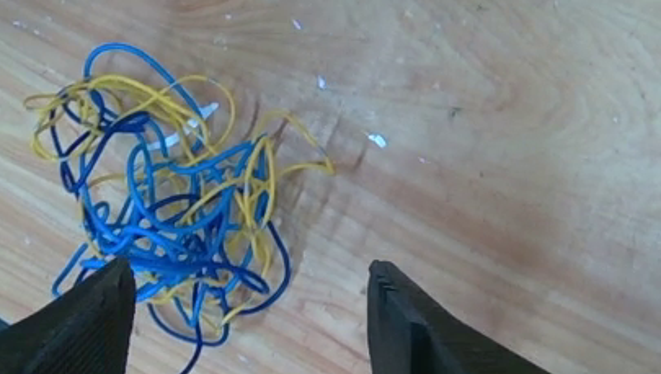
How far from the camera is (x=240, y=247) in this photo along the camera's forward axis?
0.234 m

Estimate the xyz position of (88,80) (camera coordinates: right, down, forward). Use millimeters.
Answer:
(-90, -40, 256)

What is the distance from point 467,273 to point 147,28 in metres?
0.139

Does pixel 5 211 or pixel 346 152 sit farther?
pixel 5 211

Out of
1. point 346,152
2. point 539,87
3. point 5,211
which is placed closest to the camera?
point 539,87

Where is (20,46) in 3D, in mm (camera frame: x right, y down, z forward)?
(-121, -55, 266)

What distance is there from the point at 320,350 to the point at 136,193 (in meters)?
0.086

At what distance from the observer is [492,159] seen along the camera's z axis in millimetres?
219

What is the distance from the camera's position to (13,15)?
26.5 centimetres

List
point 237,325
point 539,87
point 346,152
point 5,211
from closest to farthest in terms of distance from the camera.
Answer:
point 539,87 < point 346,152 < point 237,325 < point 5,211

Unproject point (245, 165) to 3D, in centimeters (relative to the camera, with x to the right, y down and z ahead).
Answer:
(-2.8, -0.7, 22.8)

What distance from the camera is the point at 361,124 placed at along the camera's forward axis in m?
0.230

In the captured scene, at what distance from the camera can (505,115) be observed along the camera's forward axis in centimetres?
21.6

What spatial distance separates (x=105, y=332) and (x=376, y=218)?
0.125 metres

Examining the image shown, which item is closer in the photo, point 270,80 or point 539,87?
point 539,87

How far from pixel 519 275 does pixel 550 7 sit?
0.264ft

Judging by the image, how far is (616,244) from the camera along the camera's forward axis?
212mm

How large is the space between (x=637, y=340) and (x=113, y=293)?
0.159 meters

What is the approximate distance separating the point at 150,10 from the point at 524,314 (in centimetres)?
16.3

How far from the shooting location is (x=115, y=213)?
262mm

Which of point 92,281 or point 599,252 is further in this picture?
point 599,252

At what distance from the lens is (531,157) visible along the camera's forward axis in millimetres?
216

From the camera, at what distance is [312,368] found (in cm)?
24.6
